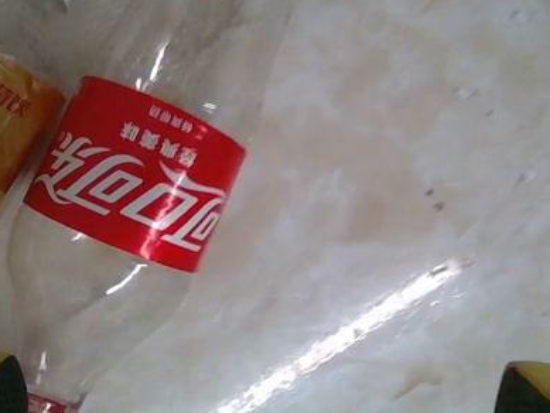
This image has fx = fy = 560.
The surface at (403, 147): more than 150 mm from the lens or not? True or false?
True

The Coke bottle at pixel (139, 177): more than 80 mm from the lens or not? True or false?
True

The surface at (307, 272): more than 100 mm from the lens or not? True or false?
True

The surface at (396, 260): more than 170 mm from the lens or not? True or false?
True

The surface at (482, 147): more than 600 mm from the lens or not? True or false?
False

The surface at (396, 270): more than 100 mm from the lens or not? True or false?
True

